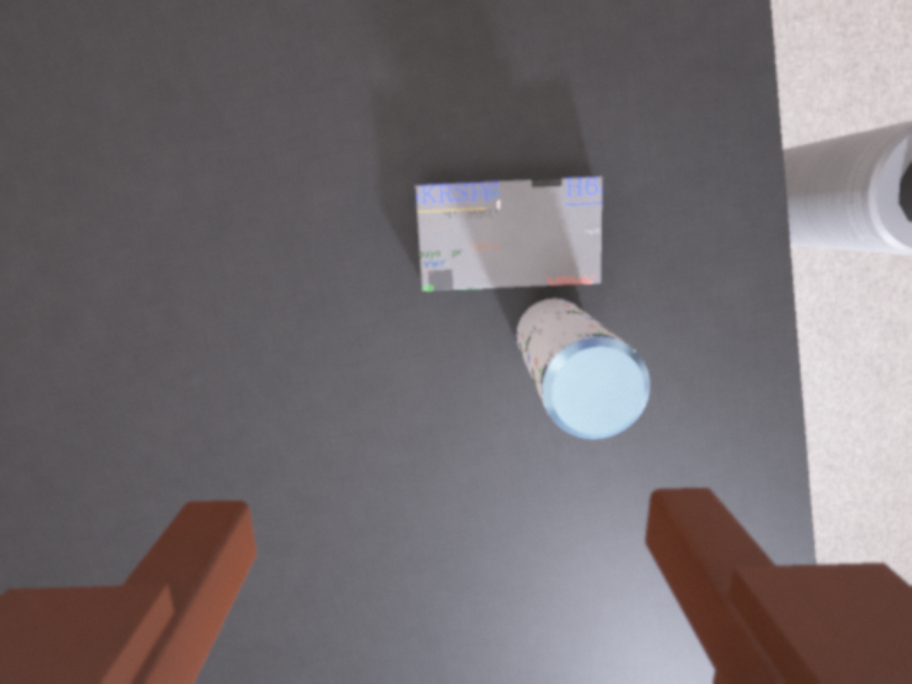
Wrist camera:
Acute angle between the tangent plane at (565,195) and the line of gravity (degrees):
90
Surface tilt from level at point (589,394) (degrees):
0
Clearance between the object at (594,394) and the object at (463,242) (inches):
0.5
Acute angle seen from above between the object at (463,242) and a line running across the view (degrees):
3
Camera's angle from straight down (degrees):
13
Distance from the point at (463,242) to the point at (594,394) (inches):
5.6
